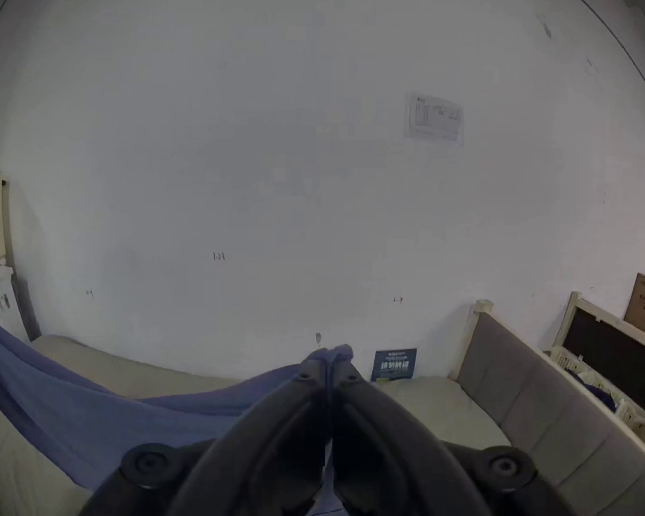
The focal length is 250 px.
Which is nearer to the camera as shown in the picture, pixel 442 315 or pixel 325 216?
pixel 325 216

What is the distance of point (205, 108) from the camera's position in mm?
637

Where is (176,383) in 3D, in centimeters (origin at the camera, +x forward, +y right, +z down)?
(75.6, -53.9, 45.9)

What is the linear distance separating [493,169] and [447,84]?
35.3 cm

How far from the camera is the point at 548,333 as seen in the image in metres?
1.005

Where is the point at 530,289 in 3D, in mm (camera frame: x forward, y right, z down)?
(907, 970, 154)

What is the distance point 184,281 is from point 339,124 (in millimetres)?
707

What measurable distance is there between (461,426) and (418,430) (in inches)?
33.20

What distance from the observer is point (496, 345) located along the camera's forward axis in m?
0.680

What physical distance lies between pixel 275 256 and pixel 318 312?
0.238m

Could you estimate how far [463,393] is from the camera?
2.497ft

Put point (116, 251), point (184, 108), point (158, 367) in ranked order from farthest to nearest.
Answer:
point (158, 367)
point (116, 251)
point (184, 108)

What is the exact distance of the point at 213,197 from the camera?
2.333 ft

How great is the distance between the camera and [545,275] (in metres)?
0.898

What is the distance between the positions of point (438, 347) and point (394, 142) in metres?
0.798

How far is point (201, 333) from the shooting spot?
0.821 m

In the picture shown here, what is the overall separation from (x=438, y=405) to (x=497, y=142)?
0.985 m

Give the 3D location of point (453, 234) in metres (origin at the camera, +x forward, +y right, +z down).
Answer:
(0.804, 0.457, -0.082)

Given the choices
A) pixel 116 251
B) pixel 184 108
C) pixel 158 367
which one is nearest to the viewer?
pixel 184 108

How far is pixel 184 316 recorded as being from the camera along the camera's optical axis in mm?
800

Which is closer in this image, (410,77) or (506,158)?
(410,77)

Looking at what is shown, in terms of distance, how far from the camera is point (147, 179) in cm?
67.3
